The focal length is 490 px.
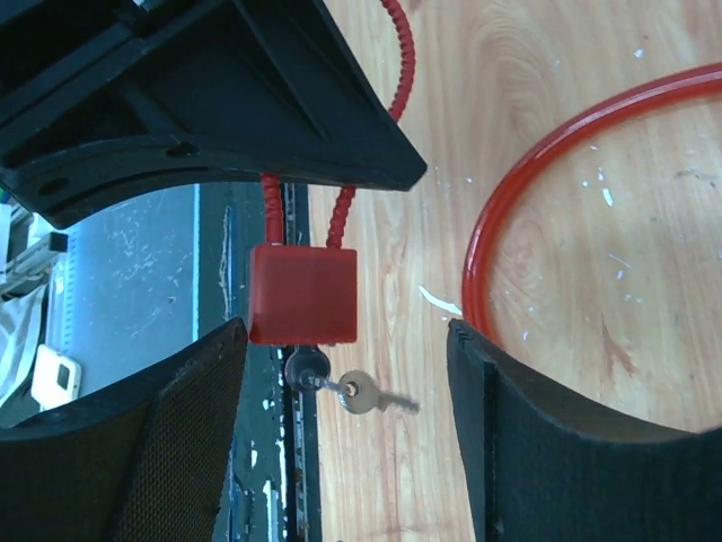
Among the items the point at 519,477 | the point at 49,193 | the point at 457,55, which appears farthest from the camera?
the point at 457,55

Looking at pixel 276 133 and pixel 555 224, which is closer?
pixel 276 133

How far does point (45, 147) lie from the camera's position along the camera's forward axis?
4.49 inches

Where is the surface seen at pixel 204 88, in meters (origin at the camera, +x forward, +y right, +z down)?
(0.138, -0.044, -0.052)

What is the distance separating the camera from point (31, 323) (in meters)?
0.94

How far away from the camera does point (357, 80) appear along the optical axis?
15.8cm

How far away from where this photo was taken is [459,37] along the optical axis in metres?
0.30

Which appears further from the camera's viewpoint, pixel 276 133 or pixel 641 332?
pixel 641 332

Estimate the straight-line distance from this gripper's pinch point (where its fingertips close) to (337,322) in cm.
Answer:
0.5

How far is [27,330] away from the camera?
3.114 feet

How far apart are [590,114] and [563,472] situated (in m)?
0.22

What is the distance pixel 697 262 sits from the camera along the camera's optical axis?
203 millimetres

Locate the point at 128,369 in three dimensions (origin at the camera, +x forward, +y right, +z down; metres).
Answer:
(0.554, -0.265, 0.112)

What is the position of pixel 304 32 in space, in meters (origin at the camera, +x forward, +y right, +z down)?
(0.153, -0.018, -0.076)

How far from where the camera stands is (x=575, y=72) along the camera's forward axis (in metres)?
0.25

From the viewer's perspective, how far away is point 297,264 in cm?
14.9

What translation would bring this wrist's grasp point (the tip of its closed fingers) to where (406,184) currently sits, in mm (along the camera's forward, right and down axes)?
(18, 20, -48)

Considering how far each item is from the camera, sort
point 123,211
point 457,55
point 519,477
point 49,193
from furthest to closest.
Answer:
point 123,211
point 457,55
point 49,193
point 519,477

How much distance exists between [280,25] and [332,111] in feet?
0.10

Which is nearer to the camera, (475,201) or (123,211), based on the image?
(475,201)

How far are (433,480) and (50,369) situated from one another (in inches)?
25.68

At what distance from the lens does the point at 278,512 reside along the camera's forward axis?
36.1 cm

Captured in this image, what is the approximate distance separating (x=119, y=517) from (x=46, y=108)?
0.294 feet

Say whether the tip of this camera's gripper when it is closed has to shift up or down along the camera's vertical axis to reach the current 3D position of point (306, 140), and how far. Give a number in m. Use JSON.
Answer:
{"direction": "up", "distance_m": 0.059}

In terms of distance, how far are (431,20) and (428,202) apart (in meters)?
0.12

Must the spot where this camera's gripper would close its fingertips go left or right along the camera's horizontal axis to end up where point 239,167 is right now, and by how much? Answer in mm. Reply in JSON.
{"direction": "left", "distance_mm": 33}

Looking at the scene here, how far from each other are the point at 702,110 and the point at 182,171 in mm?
217
